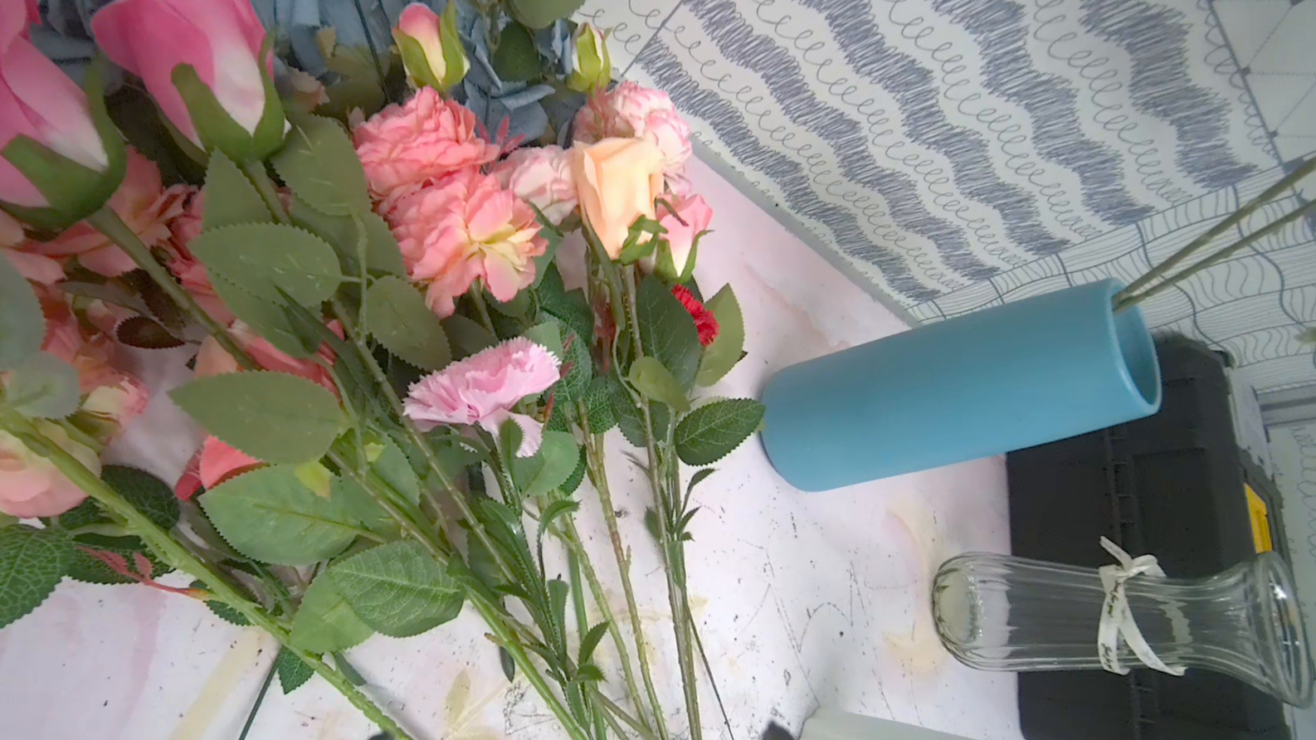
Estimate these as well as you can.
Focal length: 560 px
Looking at a transparency of this image from the side where it reads correctly, is the matte teal cylindrical vase to the left or right? Right
Taking x to grow rightward, would the offset dx = x_object - x_centre for the matte teal cylindrical vase be negative or positive? Positive
